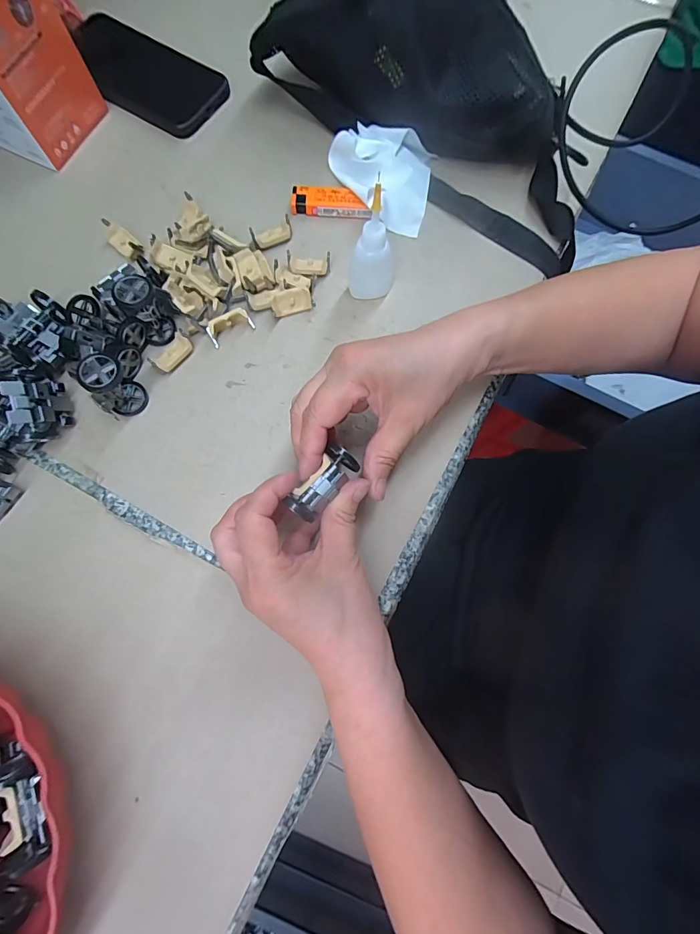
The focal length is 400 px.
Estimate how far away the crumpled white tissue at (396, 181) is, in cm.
35.6
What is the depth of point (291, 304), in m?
0.319
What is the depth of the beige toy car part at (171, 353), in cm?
31.0
